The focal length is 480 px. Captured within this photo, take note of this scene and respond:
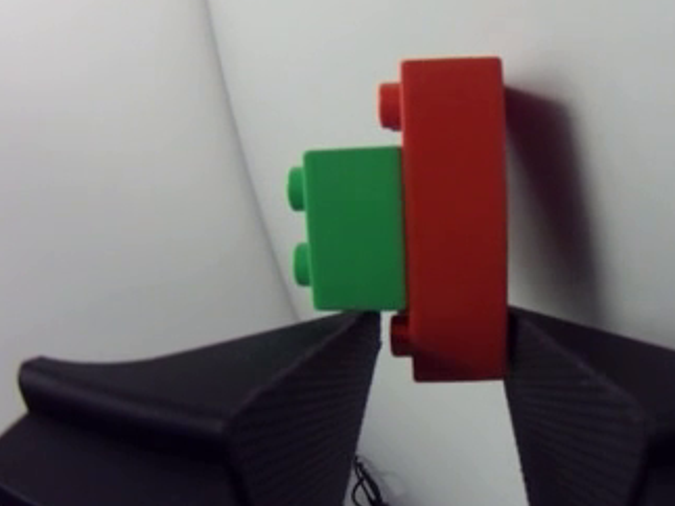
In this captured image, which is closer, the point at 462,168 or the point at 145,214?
the point at 462,168

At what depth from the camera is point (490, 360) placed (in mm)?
97

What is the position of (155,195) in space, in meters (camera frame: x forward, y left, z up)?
(0.653, 0.267, 0.075)

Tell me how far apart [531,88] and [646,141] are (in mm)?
30

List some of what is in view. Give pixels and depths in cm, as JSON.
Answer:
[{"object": "red brick", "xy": [452, 205], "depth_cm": 9.3}]

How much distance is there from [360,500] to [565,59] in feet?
2.924

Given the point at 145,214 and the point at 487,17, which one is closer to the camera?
the point at 487,17

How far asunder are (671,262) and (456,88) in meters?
0.054

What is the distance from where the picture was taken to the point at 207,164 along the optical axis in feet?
2.201

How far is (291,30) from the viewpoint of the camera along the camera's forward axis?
9.12 inches

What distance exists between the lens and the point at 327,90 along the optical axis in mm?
210

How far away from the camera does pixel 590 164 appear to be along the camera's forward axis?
8.2cm

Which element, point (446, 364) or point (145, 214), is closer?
point (446, 364)

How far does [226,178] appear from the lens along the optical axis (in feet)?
2.243

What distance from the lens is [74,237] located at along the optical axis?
620 mm

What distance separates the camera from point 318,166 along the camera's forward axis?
99 mm

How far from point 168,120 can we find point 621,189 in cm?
66.0

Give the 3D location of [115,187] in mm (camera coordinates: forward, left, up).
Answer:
(630, 324, 83)
